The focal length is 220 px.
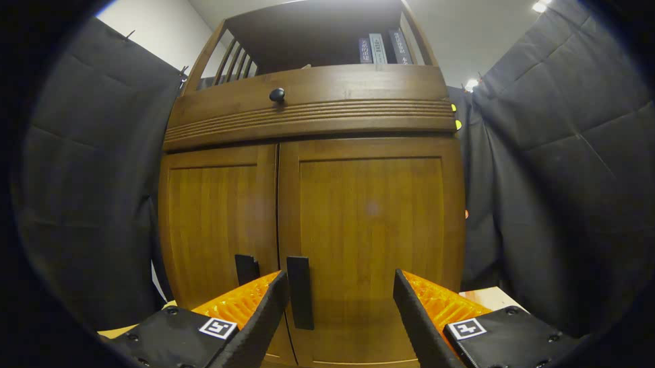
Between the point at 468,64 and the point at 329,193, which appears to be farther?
the point at 468,64

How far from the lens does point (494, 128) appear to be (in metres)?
0.864

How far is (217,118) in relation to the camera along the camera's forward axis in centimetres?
33.9

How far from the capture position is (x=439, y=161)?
275 millimetres

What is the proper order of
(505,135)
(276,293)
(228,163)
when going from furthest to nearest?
(505,135)
(228,163)
(276,293)

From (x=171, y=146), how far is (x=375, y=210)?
40.4cm

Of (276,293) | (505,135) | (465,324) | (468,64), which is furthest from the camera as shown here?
(468,64)

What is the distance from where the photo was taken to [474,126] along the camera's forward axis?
102.2 cm

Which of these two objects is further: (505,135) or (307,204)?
(505,135)

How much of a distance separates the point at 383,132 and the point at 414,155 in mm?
57

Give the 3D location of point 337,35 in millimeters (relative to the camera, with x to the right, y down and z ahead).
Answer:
(21, -571, 575)

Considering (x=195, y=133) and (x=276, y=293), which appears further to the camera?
(x=195, y=133)

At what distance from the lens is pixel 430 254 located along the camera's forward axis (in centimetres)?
26.2

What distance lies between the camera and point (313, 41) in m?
0.610

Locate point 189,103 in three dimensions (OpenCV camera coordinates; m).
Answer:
(-0.297, -0.191, 0.360)

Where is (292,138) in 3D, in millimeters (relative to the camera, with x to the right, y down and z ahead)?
(-52, -77, 314)

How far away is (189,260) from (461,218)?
1.532 ft

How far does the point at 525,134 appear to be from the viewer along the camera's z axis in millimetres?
616

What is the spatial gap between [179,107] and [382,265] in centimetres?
51.6

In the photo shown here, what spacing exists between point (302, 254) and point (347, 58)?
0.756 metres

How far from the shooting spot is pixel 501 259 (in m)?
0.735

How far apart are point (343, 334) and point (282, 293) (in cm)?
23.8

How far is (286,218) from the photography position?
30.1 cm
